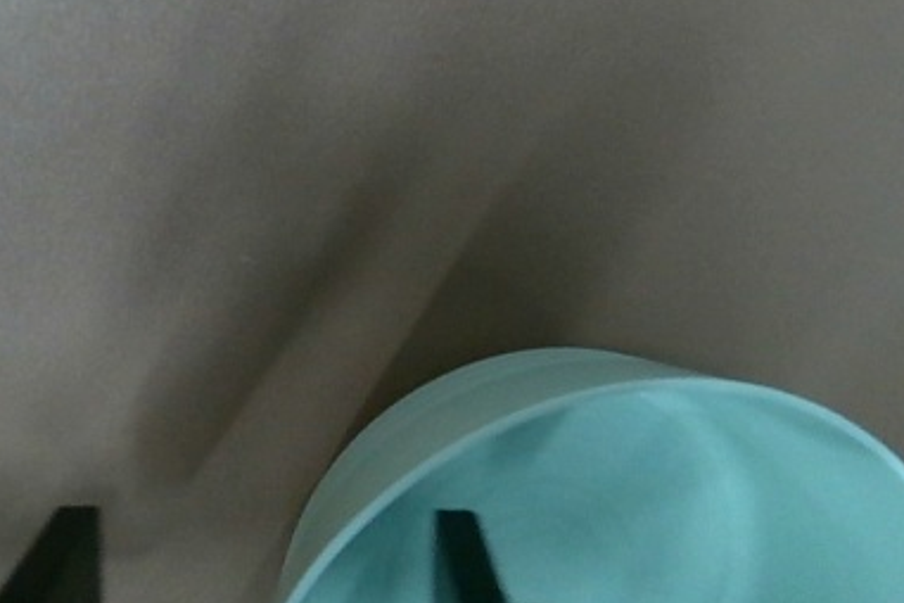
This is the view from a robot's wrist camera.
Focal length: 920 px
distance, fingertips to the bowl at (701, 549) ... 3.5 in.
